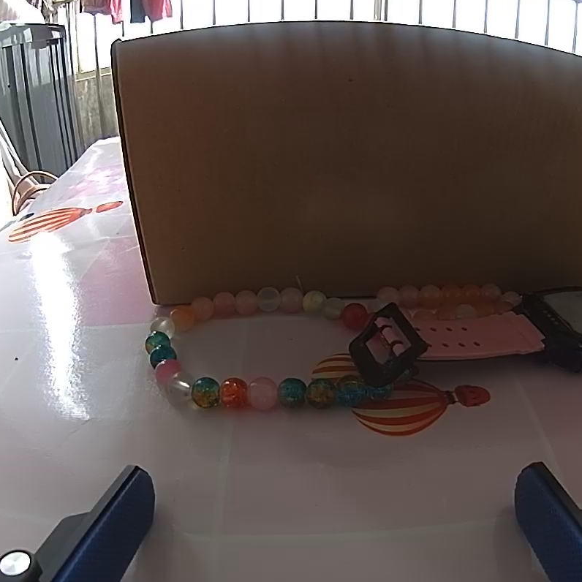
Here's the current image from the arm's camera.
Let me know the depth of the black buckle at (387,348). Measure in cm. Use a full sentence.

Relative to the camera, the black buckle at (387,348) sits at a depth of 17 centimetres.

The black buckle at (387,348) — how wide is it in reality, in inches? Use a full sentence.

The real-world width of the black buckle at (387,348) is close to 1 inch.

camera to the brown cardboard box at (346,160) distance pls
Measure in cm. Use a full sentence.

The depth of the brown cardboard box at (346,160) is 18 centimetres.

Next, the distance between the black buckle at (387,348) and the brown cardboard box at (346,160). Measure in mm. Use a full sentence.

The vector from the black buckle at (387,348) to the brown cardboard box at (346,160) has a length of 79 millimetres.

